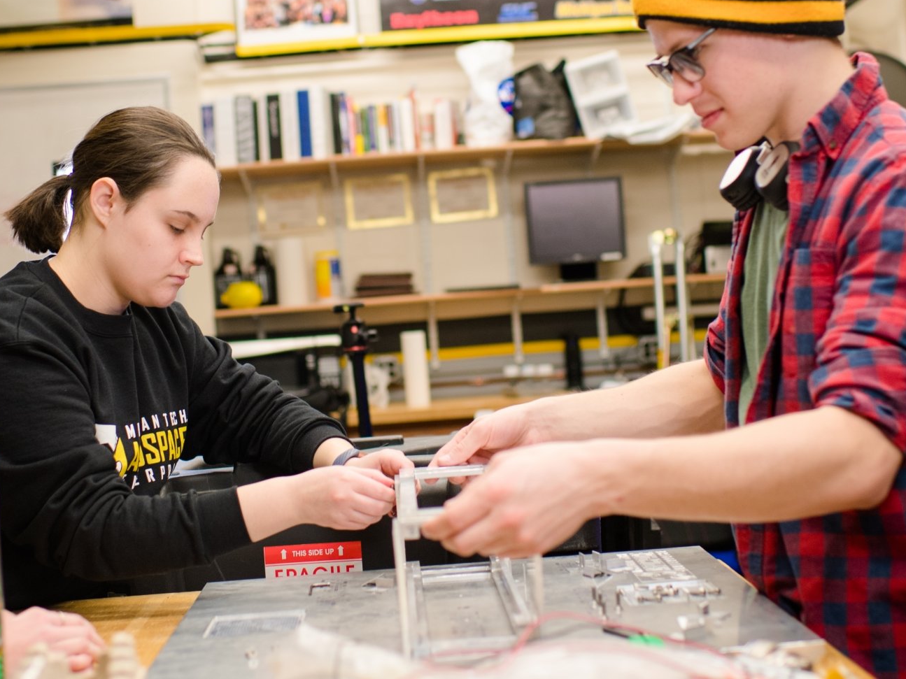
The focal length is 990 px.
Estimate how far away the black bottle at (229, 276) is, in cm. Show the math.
Endpoints: (236, 251), (217, 308)
Physical span ≈ 28.7 cm
Apparent span = √((236 - 217)² + (308 - 251)²) = 60 px
Depth = focal length × physical span / apparent span = 990 × 28.7 / 60 = 473.6 cm
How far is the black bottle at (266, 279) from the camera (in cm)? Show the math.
Endpoints: (262, 244), (265, 305)
Physical span ≈ 28.8 cm
Apparent span = √((265 - 262)² + (305 - 244)²) = 61 px
Depth = focal length × physical span / apparent span = 990 × 28.8 / 61 = 467.4 cm
